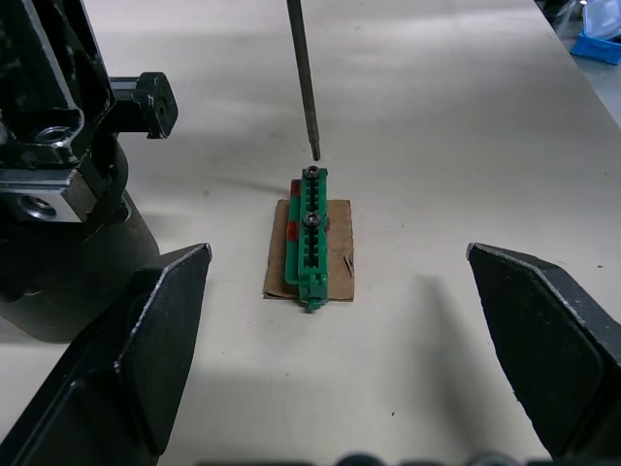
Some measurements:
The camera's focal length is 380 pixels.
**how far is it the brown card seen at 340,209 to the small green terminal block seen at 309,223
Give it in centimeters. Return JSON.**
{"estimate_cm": 2.3}

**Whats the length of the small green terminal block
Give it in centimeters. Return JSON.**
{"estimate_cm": 4.6}

